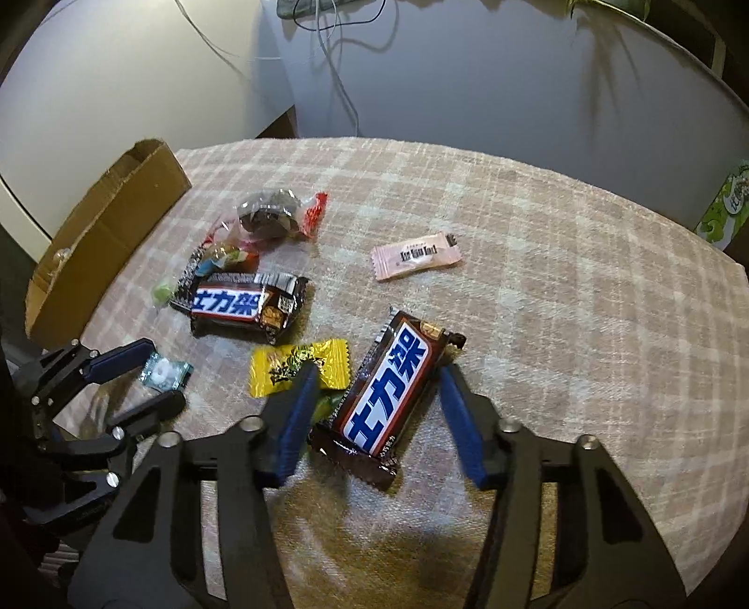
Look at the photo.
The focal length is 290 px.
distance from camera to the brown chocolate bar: 0.11 metres
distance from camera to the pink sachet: 0.16 metres
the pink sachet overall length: 0.05 metres
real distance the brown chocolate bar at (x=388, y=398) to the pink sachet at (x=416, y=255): 0.08 metres
